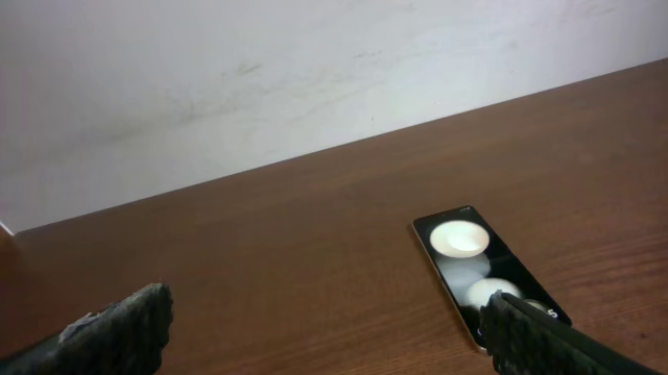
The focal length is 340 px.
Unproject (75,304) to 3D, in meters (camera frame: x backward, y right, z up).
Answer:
(-0.413, -0.319, -0.144)

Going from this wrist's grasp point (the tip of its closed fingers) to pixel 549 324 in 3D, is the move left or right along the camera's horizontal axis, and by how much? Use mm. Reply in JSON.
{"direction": "right", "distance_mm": 48}

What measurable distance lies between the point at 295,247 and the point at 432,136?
1.032 feet

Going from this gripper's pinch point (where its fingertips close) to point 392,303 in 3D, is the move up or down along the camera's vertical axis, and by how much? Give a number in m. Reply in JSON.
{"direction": "down", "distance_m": 0.071}

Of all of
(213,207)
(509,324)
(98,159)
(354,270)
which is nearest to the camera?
(509,324)

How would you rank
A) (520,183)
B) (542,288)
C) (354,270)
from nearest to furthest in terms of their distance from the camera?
1. (542,288)
2. (354,270)
3. (520,183)

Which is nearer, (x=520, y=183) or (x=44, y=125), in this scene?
(x=520, y=183)

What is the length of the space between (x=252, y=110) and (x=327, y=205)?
0.240 m

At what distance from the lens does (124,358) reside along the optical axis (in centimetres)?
7.7

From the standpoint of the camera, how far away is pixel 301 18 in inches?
20.82

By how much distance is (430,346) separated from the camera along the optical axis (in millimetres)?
262

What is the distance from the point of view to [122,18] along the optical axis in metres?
0.499

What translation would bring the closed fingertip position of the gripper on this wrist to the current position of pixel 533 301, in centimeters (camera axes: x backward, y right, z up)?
(-17.1, 15.9, -5.6)

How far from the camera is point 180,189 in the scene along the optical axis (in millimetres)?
643

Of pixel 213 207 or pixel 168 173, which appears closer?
pixel 213 207

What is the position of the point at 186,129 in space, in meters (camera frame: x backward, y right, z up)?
(-0.591, -0.259, 0.102)

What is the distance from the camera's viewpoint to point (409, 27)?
55.5cm

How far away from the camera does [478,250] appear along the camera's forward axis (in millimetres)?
326

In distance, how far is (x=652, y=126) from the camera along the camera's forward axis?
0.445 metres

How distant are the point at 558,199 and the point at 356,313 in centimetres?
25.6

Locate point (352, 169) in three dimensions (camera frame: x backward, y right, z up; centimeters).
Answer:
(-54.5, 2.9, 3.0)

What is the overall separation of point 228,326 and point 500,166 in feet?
1.265

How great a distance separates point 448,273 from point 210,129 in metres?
0.468

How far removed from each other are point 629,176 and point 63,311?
67.8 centimetres

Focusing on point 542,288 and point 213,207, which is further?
point 213,207

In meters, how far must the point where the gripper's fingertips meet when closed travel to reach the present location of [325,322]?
0.227

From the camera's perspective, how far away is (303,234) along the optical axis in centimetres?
42.6
